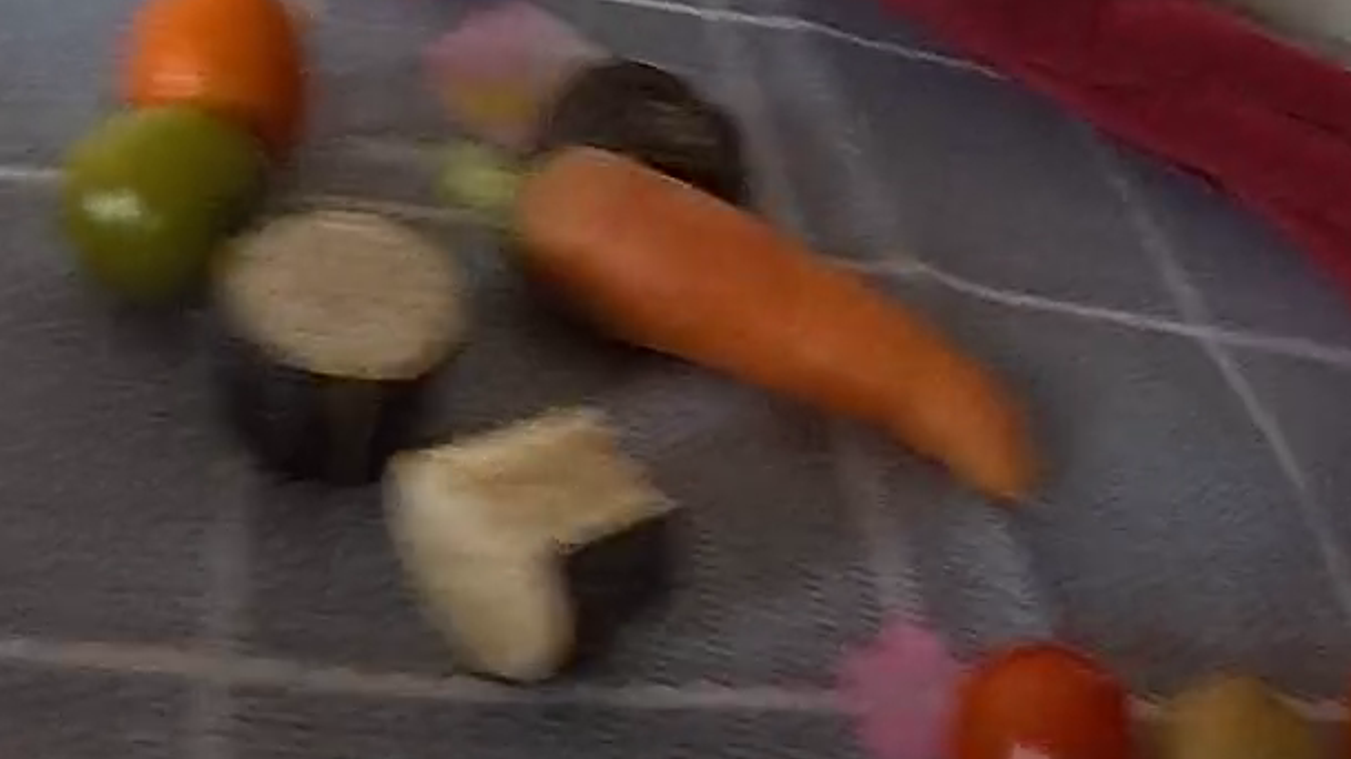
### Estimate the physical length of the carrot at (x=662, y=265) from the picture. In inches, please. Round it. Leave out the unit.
4

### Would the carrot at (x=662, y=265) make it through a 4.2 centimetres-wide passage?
yes

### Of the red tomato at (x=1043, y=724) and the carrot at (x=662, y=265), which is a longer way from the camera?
carrot

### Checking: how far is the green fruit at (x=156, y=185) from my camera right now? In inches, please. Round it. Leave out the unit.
8

